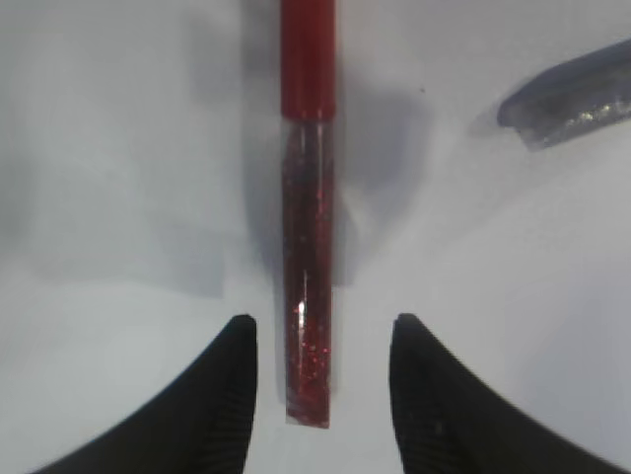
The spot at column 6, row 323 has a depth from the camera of 14cm.
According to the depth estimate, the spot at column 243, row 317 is 12cm from the camera.
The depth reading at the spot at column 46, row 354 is 15cm.
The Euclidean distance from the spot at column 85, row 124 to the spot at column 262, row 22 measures 5cm.
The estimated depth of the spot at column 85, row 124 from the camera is 13cm.
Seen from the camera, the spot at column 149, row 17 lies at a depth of 12cm.
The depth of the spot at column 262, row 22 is 12cm.
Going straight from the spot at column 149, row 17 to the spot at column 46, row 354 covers 10cm.
